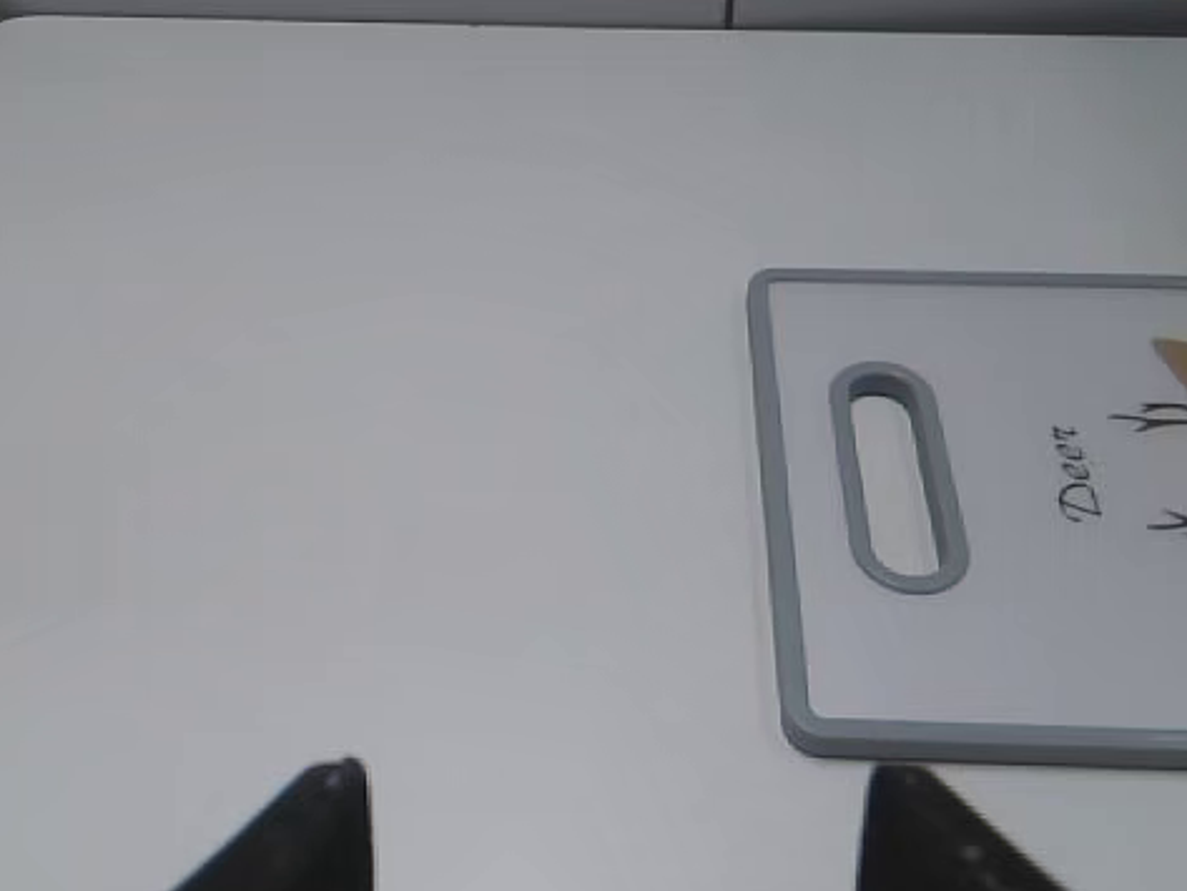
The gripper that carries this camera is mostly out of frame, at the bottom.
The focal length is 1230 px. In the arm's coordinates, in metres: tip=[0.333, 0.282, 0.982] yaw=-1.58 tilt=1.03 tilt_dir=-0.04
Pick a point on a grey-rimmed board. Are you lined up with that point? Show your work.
Grey-rimmed board: at (1140, 608)
Spot straight below the gripper: below the picture
Offset right in the picture ≈ 0.188 m
Offset up in the picture ≈ 0.185 m
Picture right, in the arm's axes = (cos(yaw), sin(yaw)) = (cos(-1.58), sin(-1.58)) = (-0.009, -1.000)
Picture up, in the arm's axes = (-sin(yaw), cos(yaw)) = (1.000, -0.009)
Move = offset right × picture right + offset up × picture up = 0.188 × (-0.009, -1.000) + 0.185 × (1.000, -0.009) = (0.183, -0.190) m
New position = tip + move = (0.333, 0.282) + (0.183, -0.190) = (0.516, 0.092) m
Length of the move = √(0.183² + (-0.190)²) = 0.264 m
Lined up (within 0.02 m)? 0.264 ≥ 0.02, so no
